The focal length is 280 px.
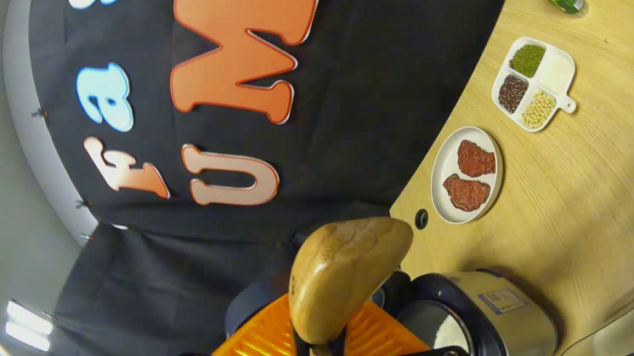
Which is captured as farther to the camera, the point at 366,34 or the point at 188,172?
the point at 188,172

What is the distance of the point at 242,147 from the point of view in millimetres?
723

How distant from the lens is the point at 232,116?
641 millimetres

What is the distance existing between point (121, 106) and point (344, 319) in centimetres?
79.4

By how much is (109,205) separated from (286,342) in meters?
1.215

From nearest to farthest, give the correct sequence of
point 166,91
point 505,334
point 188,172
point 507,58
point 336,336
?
point 336,336, point 505,334, point 507,58, point 166,91, point 188,172

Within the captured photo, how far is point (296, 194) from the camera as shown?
2.924 ft

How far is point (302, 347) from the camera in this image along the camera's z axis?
8.4 cm

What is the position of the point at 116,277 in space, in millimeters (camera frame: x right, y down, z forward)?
(-819, 476, 817)

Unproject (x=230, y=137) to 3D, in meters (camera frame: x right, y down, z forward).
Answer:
(-0.231, -0.122, 0.694)

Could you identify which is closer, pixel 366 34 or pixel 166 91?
pixel 366 34

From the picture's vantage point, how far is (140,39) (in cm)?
44.6

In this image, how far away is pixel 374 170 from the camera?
0.805 m

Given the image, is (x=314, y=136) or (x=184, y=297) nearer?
(x=314, y=136)

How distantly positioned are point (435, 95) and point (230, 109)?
1.658 ft

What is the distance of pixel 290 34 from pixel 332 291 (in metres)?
0.547

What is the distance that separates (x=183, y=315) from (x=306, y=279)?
99.0 cm

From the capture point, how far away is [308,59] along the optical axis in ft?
1.734

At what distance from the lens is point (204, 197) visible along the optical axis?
35.09 inches

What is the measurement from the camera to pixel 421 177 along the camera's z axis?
2.490 ft

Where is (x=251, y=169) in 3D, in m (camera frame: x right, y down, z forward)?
(-0.198, -0.028, 0.801)

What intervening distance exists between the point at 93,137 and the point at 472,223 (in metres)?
1.112

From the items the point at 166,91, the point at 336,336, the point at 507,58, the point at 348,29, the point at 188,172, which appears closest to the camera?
the point at 336,336
